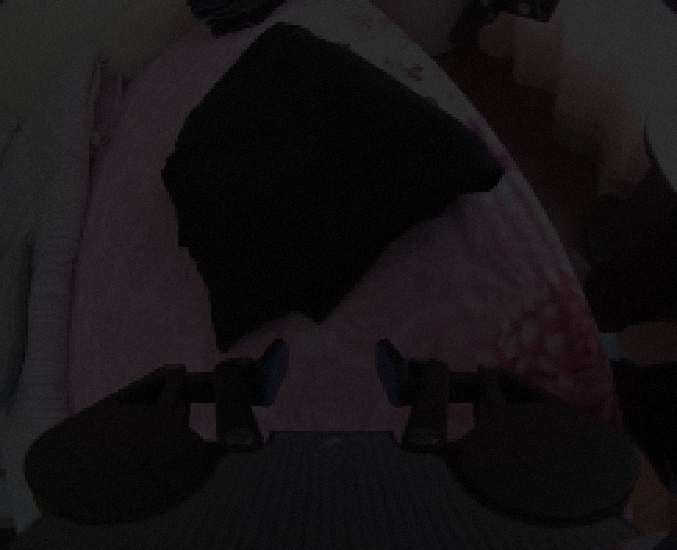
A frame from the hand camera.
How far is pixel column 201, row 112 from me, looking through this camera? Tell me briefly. Close to 42.9 centimetres.
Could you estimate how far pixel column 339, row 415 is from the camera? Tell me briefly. Its depth is about 26.9 centimetres.
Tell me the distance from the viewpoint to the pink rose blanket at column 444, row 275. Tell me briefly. The depth is 26.2 centimetres.
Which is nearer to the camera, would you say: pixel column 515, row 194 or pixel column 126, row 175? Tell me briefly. Pixel column 515, row 194, it seems.
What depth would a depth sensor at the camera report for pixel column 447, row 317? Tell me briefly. Depth: 25.3 centimetres.
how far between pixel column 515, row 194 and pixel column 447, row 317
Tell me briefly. Somewhere around 13.2 centimetres.
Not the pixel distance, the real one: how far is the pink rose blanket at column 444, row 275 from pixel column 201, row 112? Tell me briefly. 43.7 centimetres
